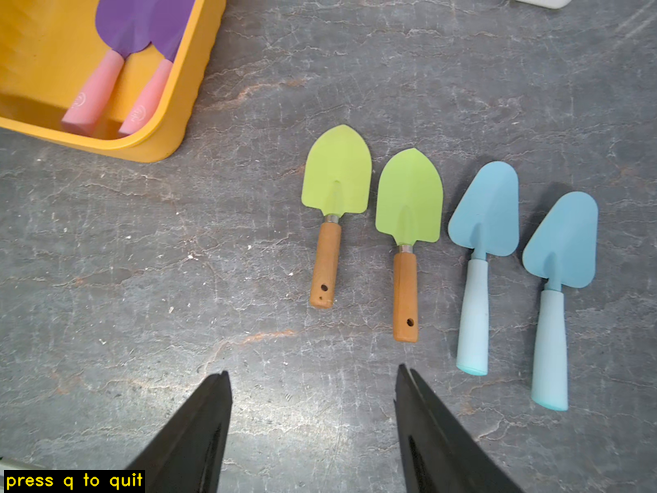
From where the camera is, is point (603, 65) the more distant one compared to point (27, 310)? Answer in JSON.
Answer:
{"value": true}
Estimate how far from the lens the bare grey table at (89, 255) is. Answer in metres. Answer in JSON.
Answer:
{"value_m": 0.282}
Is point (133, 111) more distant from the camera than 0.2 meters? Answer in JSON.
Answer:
{"value": true}
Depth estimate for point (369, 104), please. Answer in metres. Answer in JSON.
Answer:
{"value_m": 0.329}
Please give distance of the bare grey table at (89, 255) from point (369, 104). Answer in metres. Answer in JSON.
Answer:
{"value_m": 0.353}
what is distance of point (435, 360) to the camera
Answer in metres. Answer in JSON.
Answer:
{"value_m": 0.297}
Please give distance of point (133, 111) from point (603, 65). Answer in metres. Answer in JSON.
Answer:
{"value_m": 0.548}
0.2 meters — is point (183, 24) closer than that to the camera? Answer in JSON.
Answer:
{"value": false}
